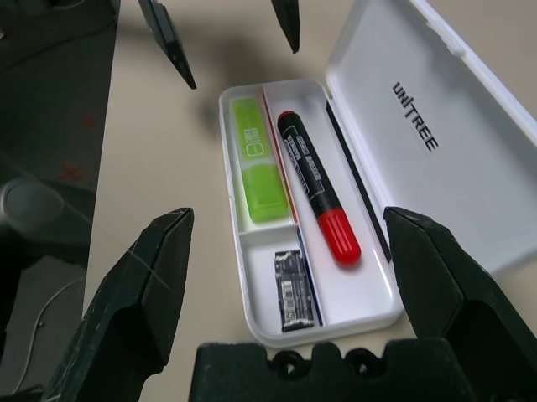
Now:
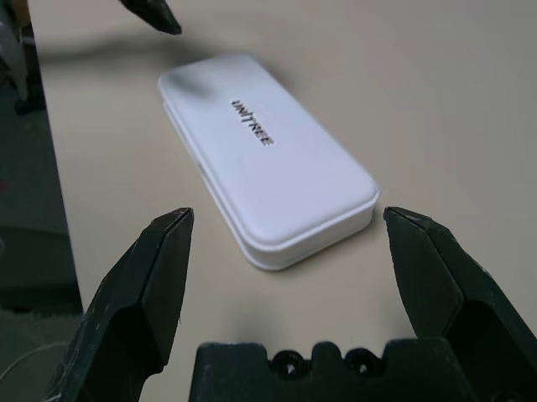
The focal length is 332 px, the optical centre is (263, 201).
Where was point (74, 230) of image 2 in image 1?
[97, 234]
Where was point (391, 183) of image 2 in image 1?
hidden
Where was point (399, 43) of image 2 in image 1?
[516, 73]
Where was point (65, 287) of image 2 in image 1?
hidden
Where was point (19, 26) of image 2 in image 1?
out of view
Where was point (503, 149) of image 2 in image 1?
out of view
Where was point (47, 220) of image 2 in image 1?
hidden
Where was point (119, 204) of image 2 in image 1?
[145, 216]
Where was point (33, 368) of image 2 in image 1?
hidden
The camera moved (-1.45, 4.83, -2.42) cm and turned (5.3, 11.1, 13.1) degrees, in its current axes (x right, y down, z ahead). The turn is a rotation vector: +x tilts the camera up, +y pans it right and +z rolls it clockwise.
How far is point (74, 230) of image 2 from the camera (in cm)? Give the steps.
Match in image 1: (97, 234)
Lens distortion: small
Without the rotation = (97, 234) rotated by (-5.3, -11.1, -13.1) degrees = (21, 322)
Disparity in y = 322 - 230 = 92 px
Pixels from centre = 322 - 201 = 121 px
Depth = (focal length * move down - pixels from centre * move ahead) / disparity = (332 * 4.83 - 121 * (-2.42)) / 92 = (1603.56 - (-292.82)) / 92 = 1896.38 / 92 = 20.6 cm
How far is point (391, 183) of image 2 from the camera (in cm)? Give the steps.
Match in image 1: hidden, so can't triangulate
Depth ≈ 22.9 cm
